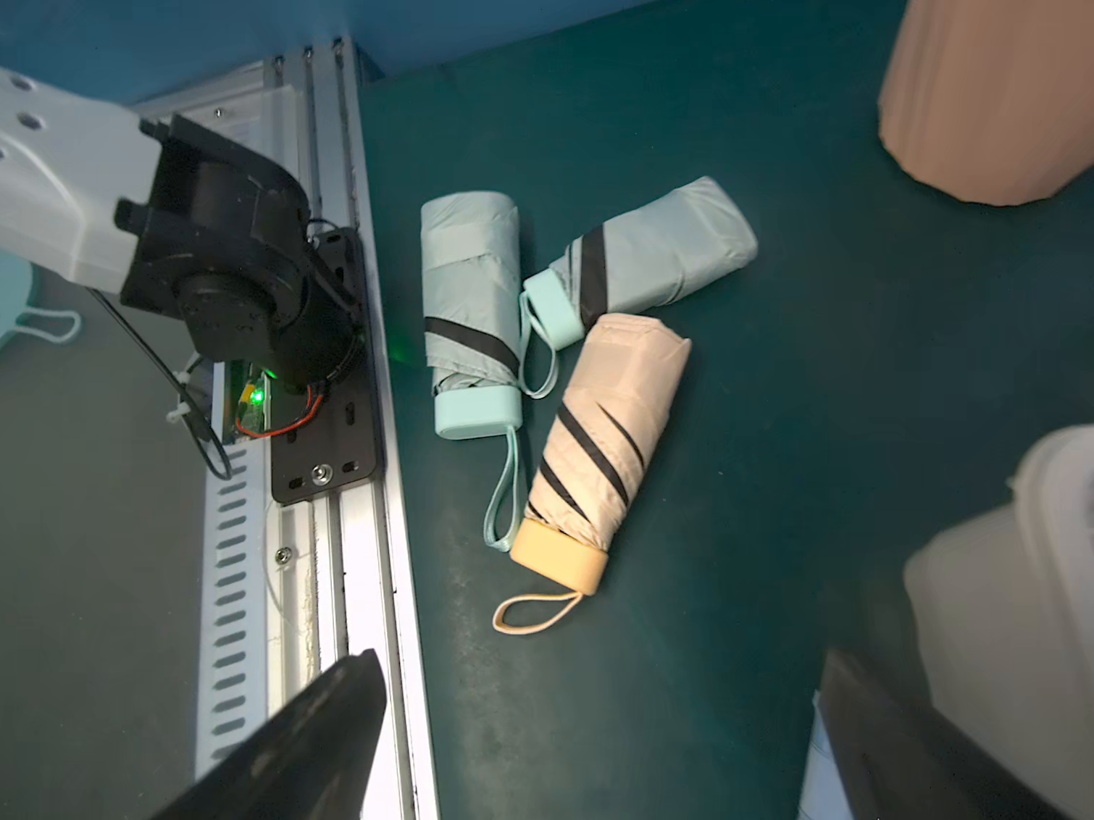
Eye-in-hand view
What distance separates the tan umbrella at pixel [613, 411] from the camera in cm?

28.5cm

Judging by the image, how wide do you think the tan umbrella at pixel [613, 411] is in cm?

5.8cm

